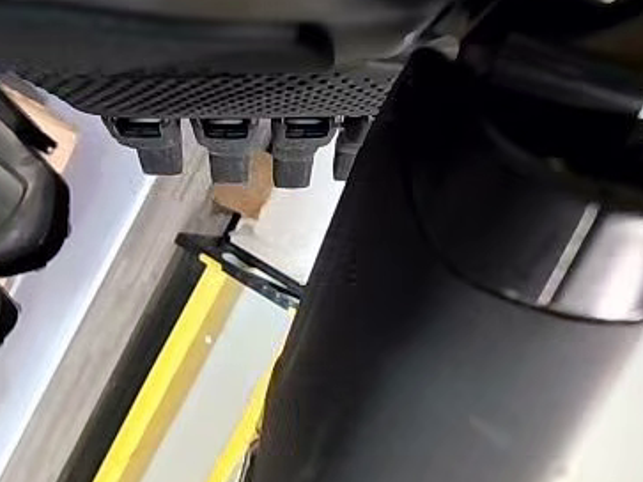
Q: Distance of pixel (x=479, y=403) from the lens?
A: 66 mm
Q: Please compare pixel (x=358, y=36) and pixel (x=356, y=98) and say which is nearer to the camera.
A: pixel (x=358, y=36)
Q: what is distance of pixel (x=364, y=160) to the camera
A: 67 mm
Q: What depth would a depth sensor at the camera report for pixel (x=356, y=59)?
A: 68 mm
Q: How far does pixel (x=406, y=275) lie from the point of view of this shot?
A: 63 mm
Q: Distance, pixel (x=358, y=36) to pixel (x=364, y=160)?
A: 15 mm
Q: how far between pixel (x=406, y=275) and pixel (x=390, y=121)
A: 18 mm
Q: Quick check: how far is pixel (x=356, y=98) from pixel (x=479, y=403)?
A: 50 mm
